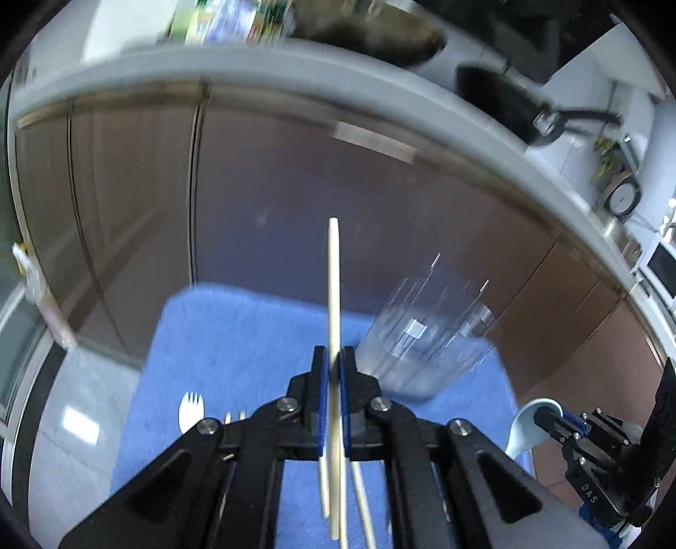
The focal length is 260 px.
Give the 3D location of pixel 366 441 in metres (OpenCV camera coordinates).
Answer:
(0.010, 0.048, 0.069)

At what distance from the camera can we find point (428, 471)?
0.169ft

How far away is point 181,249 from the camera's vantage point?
1.085 ft

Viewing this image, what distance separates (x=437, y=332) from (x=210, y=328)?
0.290 m

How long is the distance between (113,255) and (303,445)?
1.530 ft

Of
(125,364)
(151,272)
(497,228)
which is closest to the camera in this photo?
(497,228)

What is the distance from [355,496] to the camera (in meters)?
0.211

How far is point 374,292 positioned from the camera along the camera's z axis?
1.277ft

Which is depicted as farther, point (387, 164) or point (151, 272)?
point (151, 272)

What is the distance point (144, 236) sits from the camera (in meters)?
0.310

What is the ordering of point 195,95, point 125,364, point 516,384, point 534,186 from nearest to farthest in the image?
1. point 195,95
2. point 534,186
3. point 125,364
4. point 516,384

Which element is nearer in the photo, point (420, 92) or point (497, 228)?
point (420, 92)

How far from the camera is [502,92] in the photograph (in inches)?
13.47

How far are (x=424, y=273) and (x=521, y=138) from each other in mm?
441

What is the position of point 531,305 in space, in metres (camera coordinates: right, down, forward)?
(0.409, 0.045, 0.425)

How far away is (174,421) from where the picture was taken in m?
0.215

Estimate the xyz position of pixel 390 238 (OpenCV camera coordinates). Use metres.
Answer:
(0.072, -0.059, 0.326)

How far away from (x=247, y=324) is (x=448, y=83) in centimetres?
78.5

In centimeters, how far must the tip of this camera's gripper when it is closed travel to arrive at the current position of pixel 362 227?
21.5

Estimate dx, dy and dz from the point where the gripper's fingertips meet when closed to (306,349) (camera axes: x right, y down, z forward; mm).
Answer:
(-38, 55, 215)

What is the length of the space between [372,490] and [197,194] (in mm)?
408

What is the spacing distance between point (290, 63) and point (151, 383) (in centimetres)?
37.8

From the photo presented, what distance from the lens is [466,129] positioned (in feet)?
0.721

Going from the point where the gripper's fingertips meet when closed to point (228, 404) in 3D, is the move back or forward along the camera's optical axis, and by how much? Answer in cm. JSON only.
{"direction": "forward", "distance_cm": 12.5}

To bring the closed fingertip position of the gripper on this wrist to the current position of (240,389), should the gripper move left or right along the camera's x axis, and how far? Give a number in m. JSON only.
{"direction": "left", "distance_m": 0.111}

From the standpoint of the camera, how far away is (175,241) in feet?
1.054

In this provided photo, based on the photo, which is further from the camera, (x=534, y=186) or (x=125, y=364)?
(x=125, y=364)
